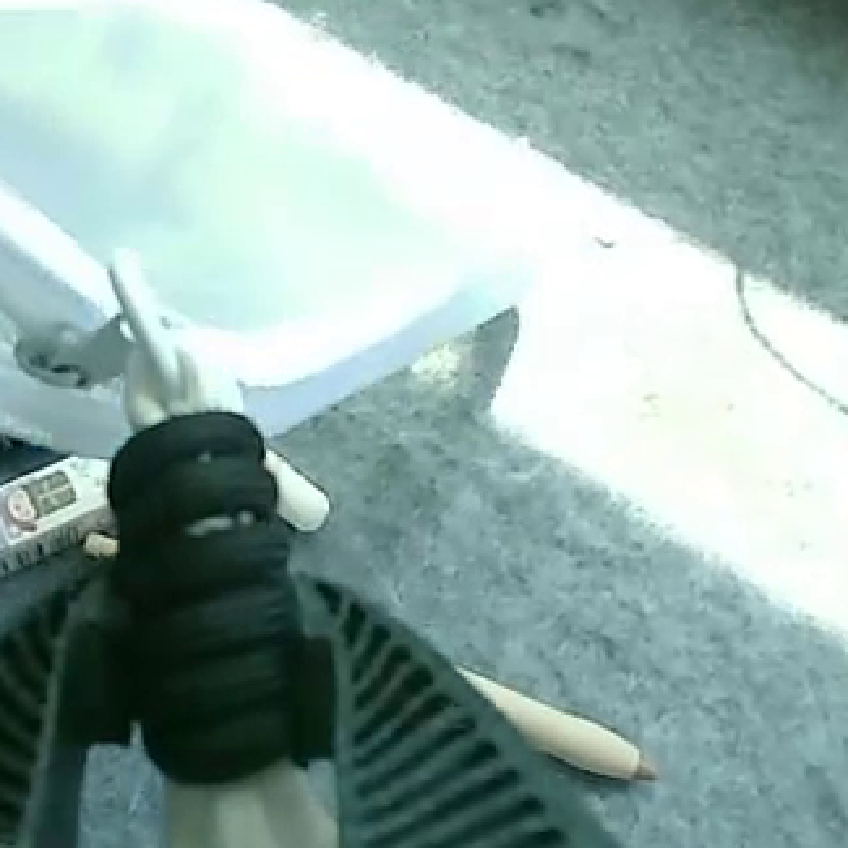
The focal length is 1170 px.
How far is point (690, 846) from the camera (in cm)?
27.2
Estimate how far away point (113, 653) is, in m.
0.119
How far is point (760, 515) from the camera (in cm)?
31.2
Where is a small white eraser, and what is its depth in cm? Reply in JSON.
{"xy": [11, 528], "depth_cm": 27.6}
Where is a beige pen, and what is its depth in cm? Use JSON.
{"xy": [567, 737], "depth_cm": 27.2}
